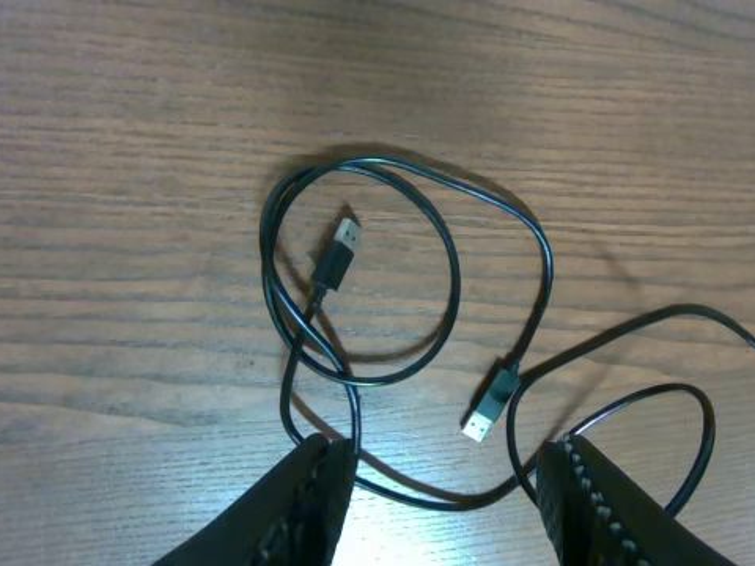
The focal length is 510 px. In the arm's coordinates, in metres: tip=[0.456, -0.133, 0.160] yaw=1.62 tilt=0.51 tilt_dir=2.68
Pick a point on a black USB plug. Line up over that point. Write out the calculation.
Black USB plug: at (337, 258)
Where the gripper would land: (357, 344)
Gap right in the picture ≈ -0.011 m
Gap up in the picture ≈ 0.042 m
Picture right, in the arm's axes = (cos(yaw), sin(yaw)) = (cos(1.62), sin(1.62)) = (-0.049, 0.999)
Picture up, in the arm's axes = (-sin(yaw), cos(yaw)) = (-0.999, -0.049)
Move = gap right × picture right + gap up × picture up = -0.011 × (-0.049, 0.999) + 0.042 × (-0.999, -0.049) = (-0.041, -0.013) m
Target = tip + move = (0.456, -0.133) + (-0.041, -0.013) = (0.415, -0.146) m
Distance to move = √((-0.041)² + (-0.013)²) = 0.043 m
Lined up before the move (within 0.02 m)? 0.043 ≥ 0.02, so no
